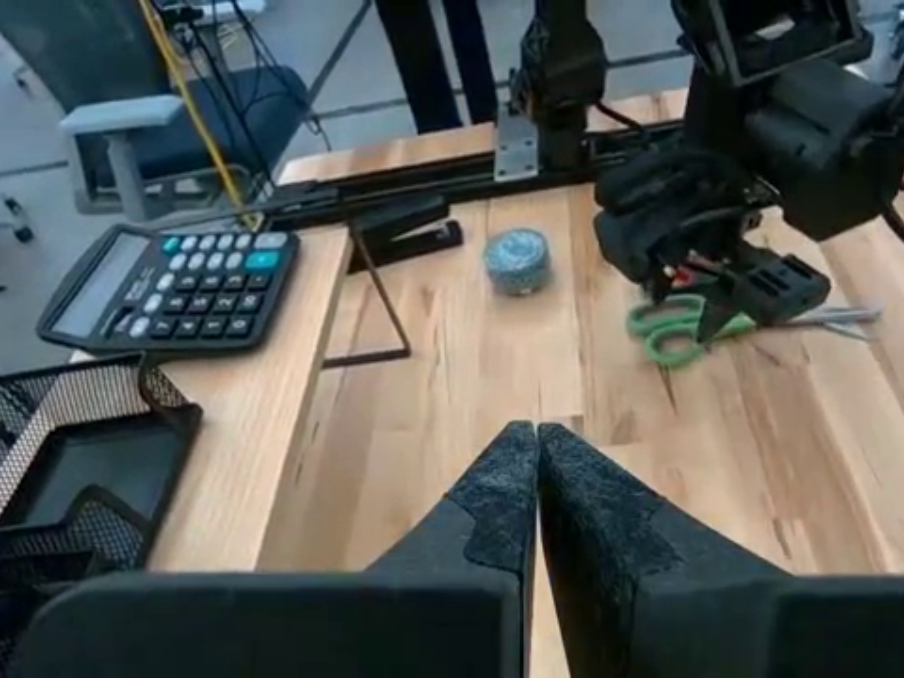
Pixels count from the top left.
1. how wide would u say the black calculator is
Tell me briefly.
Something like 15.1 centimetres.
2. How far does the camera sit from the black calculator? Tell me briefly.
Around 41.8 centimetres.
